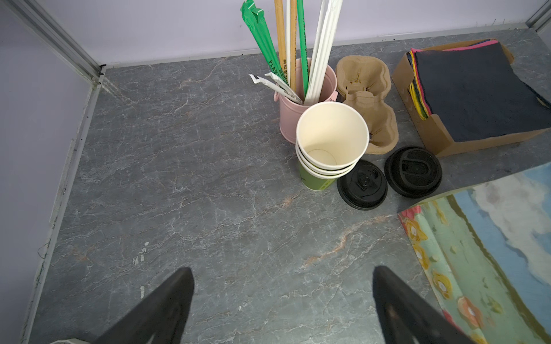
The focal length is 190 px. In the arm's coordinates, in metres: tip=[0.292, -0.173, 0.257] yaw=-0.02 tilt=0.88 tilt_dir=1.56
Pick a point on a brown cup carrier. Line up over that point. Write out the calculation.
Brown cup carrier: pixel (362, 72)
Spot straight below the gripper: (278, 267)
Error right in the image ≈ 0.184 m
Error up in the image ≈ 0.359 m
Image right, in the arm's axes = (cos(yaw), sin(yaw)) = (cos(-0.02), sin(-0.02)) = (1.000, -0.020)
Image up, in the arm's axes = (-sin(yaw), cos(yaw)) = (0.020, 1.000)
Move = error right * image right + error up * image up = 0.184 * (1.000, -0.020) + 0.359 * (0.020, 1.000) = (0.191, 0.355) m
New position = tip + move = (0.292, -0.173) + (0.191, 0.355) = (0.483, 0.182) m
Length of the move = sqrt(0.191^2 + 0.355^2) = 0.403 m
Lined up to begin with (within 0.02 m)? 0.403 >= 0.02, so no
